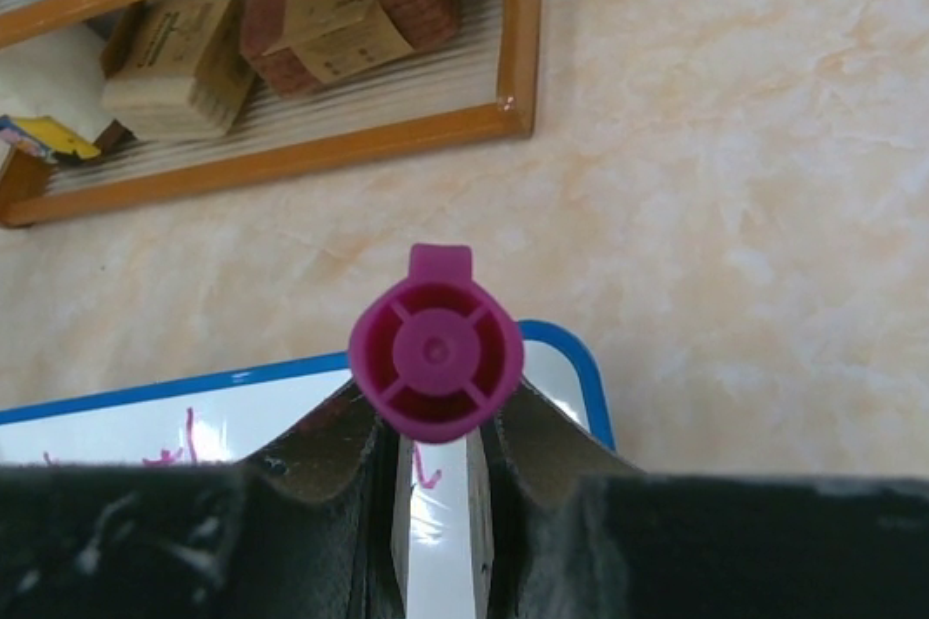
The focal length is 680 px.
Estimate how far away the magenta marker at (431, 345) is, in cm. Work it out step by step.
Real size ~ 1.7 cm
Opposite edges: (361, 389), (497, 305)
Apparent size = sqrt((497 - 361)**2 + (389 - 305)**2) = 160 px
Depth = focal length * real size / apparent size = 680 * 1.7 / 160 = 7.2 cm
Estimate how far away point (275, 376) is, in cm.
23.9
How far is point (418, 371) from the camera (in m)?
0.072
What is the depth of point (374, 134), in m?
0.450
